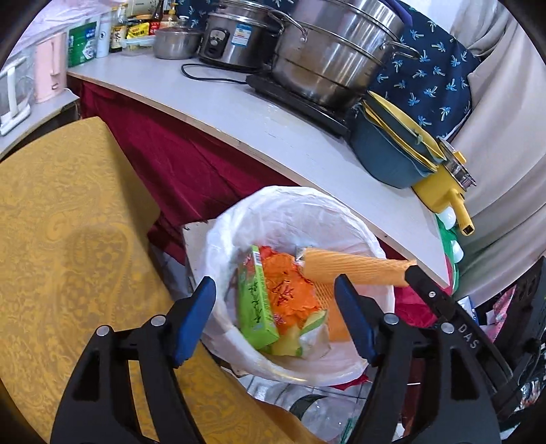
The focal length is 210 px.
- depth to point (184, 190): 24.6 inches
- point (310, 267) observed depth: 9.8 inches
- depth to point (215, 323): 6.6 inches
- point (400, 73) vs point (381, 168) farther: Point (400, 73)
- estimated depth of point (250, 200): 9.5 inches
- point (343, 351) distance to camera: 8.9 inches
- Euclidean point (250, 200)–point (381, 168): 11.9 inches
